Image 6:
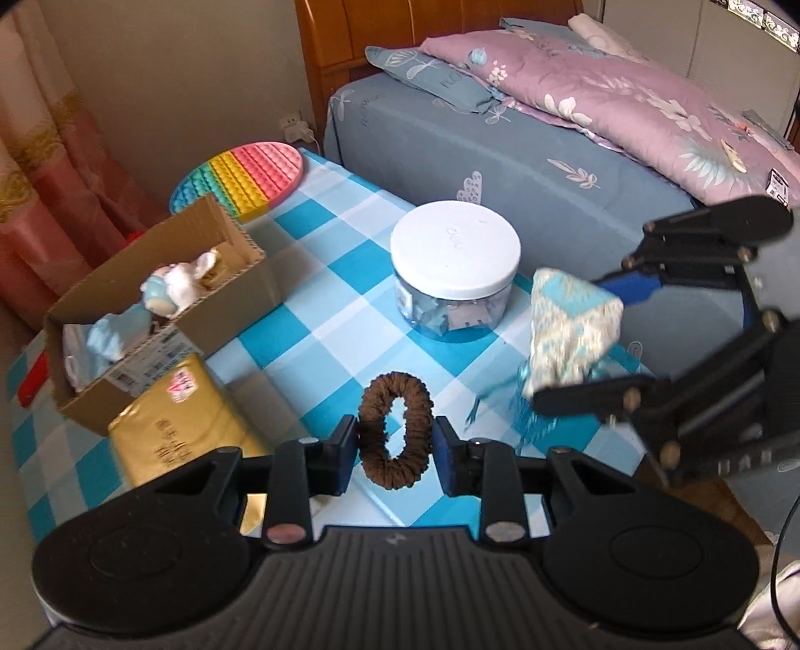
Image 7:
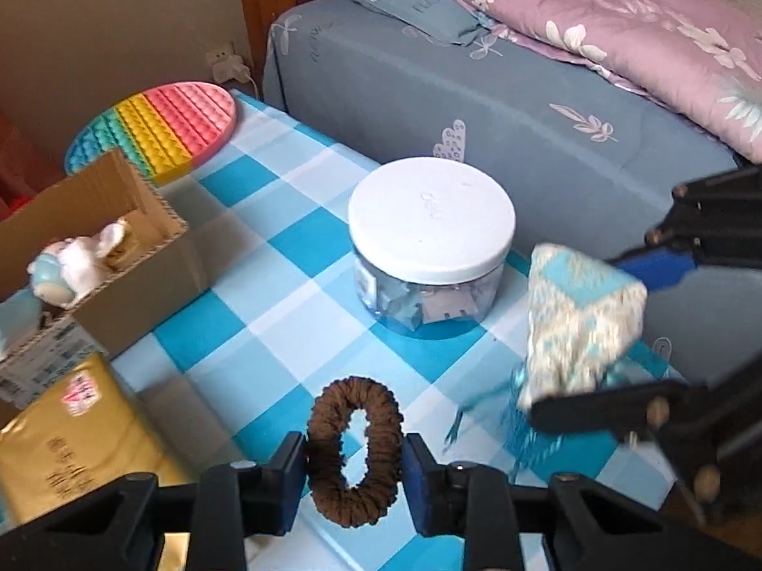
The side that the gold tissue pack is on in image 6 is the left.
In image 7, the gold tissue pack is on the left.
